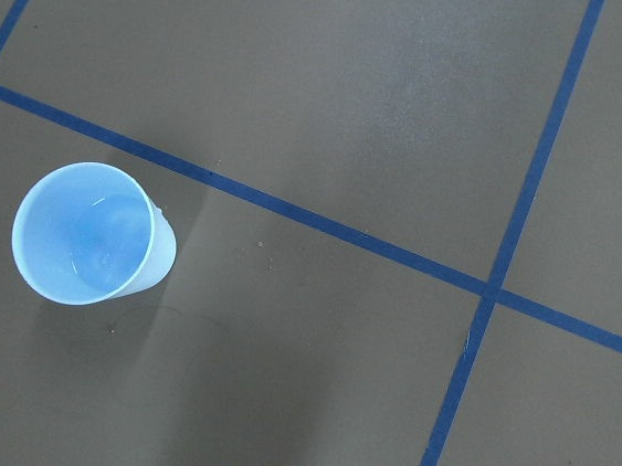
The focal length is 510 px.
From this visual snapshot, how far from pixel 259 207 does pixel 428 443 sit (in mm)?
195

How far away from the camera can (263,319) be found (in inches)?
13.77

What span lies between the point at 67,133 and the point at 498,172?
0.312 m

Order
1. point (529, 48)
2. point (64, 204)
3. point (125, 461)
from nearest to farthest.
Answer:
point (64, 204)
point (125, 461)
point (529, 48)

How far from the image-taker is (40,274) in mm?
284

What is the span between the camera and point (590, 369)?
1.131 ft

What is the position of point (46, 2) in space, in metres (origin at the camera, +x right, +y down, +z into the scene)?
(-0.201, -0.175, 0.381)

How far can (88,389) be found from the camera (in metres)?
0.343

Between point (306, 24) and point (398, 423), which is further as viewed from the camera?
point (306, 24)

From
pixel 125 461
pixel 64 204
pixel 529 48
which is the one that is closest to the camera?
pixel 64 204

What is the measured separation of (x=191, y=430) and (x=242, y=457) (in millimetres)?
38

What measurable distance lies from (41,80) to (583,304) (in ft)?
1.375

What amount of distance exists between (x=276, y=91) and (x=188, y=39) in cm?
7.8

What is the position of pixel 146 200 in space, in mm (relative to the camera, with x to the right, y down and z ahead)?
(-90, -18, 279)

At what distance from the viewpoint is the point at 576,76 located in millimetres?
372

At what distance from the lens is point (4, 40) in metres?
0.377

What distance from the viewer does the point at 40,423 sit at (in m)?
0.341

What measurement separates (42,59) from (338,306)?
284 mm

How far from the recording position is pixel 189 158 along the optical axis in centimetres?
36.5

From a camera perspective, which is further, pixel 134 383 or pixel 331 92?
pixel 331 92

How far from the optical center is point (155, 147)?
0.366m

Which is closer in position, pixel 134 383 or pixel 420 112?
pixel 134 383

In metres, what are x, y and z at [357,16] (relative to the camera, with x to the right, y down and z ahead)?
(0.035, -0.164, 0.380)
